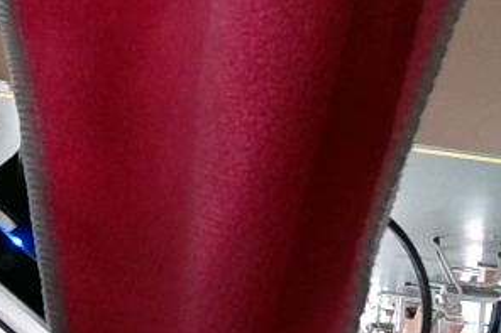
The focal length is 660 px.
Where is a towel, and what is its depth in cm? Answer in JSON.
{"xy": [225, 53], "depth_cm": 15.7}
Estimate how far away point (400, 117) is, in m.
0.15
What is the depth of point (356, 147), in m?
0.16
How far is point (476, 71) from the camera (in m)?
0.94
